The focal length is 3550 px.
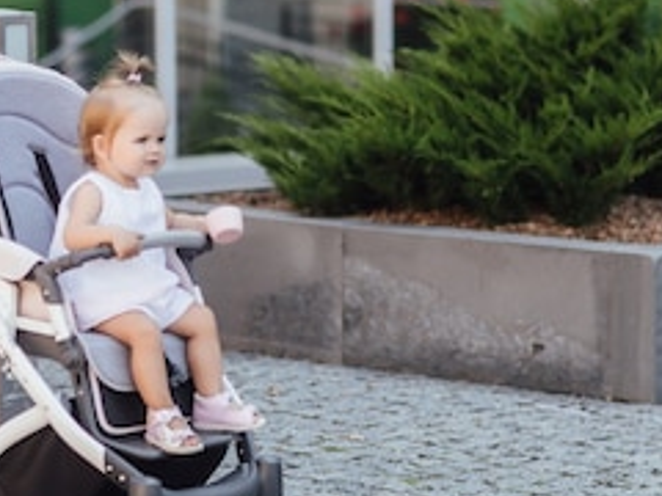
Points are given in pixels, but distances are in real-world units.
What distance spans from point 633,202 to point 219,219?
532 cm

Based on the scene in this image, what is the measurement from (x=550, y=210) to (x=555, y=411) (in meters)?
1.22

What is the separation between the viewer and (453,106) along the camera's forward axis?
42.6ft

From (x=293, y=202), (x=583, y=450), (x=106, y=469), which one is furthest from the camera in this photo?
(x=293, y=202)

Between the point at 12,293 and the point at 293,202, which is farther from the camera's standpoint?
the point at 293,202

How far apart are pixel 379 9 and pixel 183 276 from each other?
38.4 ft

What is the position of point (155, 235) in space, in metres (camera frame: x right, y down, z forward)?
(-0.39, -0.03, 7.87)

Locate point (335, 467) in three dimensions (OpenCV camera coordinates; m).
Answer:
(0.01, 0.65, 10.55)

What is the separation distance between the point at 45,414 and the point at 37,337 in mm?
202

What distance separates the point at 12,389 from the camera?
11.0 m

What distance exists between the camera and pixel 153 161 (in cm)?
802

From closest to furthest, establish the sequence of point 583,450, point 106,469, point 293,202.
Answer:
point 106,469 → point 583,450 → point 293,202

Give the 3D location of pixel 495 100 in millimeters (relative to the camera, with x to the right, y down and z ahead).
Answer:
(615, -553, 13284)

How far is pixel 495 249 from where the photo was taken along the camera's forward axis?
12.2 metres

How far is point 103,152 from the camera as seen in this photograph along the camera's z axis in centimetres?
801

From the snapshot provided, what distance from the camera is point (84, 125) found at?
8.02m

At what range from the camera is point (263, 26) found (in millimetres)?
21350

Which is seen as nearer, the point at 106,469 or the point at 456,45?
the point at 106,469

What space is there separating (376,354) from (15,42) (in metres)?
2.26

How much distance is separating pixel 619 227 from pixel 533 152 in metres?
0.42

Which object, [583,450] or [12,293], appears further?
[583,450]

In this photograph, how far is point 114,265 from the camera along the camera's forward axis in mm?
8027

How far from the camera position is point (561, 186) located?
12.5 meters
